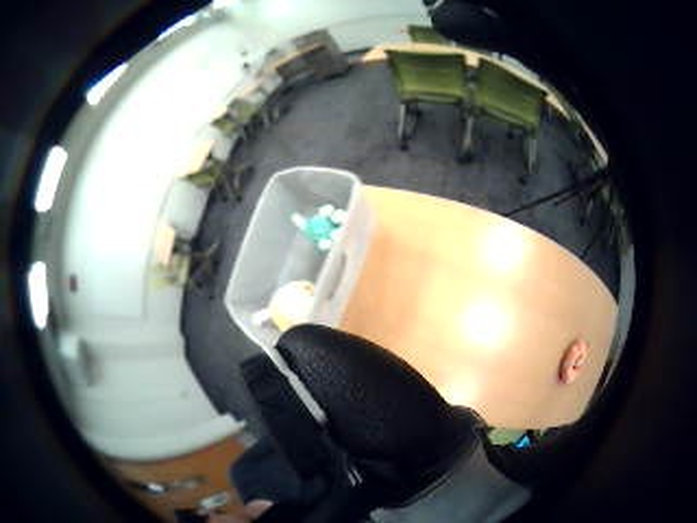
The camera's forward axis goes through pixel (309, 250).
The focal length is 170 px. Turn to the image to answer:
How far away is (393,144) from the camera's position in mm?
1270

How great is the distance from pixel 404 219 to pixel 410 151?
4.179ft

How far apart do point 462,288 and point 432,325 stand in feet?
0.355

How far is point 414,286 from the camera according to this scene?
34.1cm

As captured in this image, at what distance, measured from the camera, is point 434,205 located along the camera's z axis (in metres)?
0.355

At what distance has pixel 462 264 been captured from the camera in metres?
0.297

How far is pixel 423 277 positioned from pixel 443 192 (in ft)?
3.596

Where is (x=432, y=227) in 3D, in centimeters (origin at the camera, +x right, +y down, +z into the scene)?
(29.4, -5.4, 34.8)

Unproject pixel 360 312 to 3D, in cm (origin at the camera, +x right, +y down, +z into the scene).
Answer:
(12.3, 15.1, 38.4)

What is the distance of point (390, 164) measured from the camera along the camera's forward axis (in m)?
1.247

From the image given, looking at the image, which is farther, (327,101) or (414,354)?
(327,101)

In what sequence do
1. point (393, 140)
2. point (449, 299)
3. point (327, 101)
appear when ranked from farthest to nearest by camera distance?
1. point (327, 101)
2. point (393, 140)
3. point (449, 299)

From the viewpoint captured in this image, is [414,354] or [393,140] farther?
[393,140]

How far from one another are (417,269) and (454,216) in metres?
0.163

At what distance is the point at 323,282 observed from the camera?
26.9 centimetres

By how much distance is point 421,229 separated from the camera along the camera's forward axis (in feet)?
1.181

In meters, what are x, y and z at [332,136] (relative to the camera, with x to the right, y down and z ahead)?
(0.249, -1.264, 1.637)

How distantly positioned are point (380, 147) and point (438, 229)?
137.8cm

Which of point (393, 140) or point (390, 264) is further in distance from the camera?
point (393, 140)

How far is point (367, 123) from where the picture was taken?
1.456 m

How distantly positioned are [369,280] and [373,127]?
173.6 cm

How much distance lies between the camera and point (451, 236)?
32.1 centimetres

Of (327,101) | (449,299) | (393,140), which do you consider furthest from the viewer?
(327,101)
